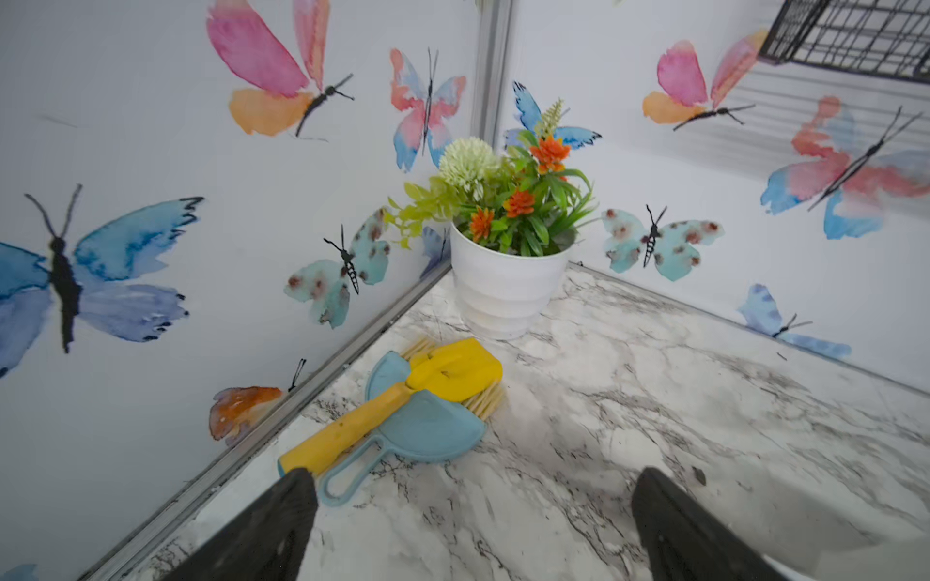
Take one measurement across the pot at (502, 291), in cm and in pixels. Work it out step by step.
Actual span ≈ 9.9 cm
Edges: (453, 279), (551, 297)
Span in pixels = sqrt((551 - 453)^2 + (297 - 279)^2) = 100 px
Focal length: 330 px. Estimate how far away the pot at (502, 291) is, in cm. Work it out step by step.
Depth = focal length * actual span / span in pixels = 330 * 9.9 / 100 = 32.7 cm
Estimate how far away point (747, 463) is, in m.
0.285
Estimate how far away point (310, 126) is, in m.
0.284
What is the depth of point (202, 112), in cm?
21.7
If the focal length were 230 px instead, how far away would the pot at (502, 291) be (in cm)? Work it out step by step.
Depth = focal length * actual span / span in pixels = 230 * 9.9 / 100 = 22.8 cm
